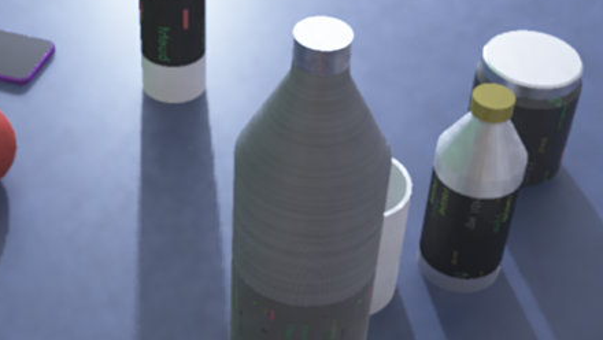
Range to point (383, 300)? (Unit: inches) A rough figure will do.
33 inches
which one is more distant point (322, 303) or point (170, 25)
point (170, 25)
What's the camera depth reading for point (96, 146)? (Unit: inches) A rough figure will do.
38 inches
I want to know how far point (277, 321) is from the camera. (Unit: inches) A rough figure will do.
25 inches
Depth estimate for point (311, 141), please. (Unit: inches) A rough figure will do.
23 inches
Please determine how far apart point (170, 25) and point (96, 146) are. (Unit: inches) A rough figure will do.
5 inches
